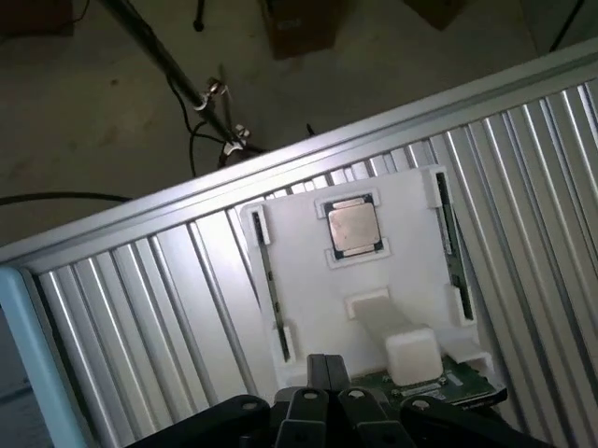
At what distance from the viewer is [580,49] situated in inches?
13.99

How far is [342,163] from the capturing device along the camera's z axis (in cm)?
35.2

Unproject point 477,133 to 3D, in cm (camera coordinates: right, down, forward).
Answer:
(17.5, -9.2, 35.5)

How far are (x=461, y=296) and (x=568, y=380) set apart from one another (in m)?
0.149

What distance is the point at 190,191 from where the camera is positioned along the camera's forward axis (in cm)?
35.1

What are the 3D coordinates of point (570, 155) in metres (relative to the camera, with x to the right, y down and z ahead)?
(0.267, -0.072, 0.357)

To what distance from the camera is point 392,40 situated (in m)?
1.214

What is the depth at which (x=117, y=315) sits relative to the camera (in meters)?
0.351

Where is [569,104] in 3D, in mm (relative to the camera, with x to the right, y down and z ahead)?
(266, -122, 357)

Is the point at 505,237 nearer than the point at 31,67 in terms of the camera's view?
Yes

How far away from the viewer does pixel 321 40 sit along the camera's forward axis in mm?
1150

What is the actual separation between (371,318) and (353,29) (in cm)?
119.5

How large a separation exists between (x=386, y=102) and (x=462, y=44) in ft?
1.070

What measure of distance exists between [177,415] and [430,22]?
1.346 meters

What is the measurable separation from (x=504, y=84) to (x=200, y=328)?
37.7 centimetres

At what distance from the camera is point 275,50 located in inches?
45.02

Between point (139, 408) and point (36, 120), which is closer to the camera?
point (139, 408)

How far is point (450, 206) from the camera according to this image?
321 mm

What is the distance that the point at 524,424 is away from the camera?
35.9 cm

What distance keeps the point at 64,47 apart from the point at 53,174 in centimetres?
42.5

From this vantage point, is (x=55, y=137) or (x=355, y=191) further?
(x=55, y=137)
